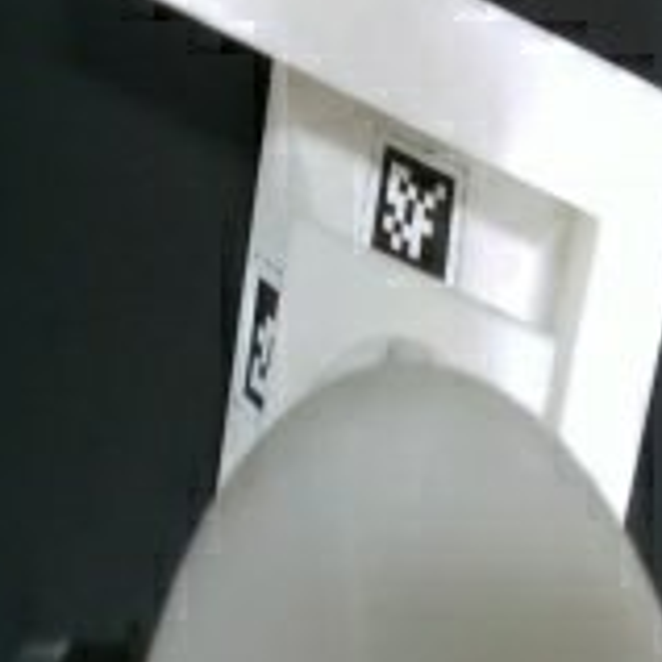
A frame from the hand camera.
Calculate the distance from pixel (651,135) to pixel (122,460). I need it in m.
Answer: 0.157 meters
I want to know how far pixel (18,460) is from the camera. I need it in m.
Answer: 0.206 meters
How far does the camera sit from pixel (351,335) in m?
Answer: 0.133 meters
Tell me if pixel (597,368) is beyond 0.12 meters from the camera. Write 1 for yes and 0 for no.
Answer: 1
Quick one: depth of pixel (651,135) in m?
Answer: 0.158 meters
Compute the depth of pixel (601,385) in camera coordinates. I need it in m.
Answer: 0.164 meters
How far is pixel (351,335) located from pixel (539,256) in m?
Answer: 0.073 meters
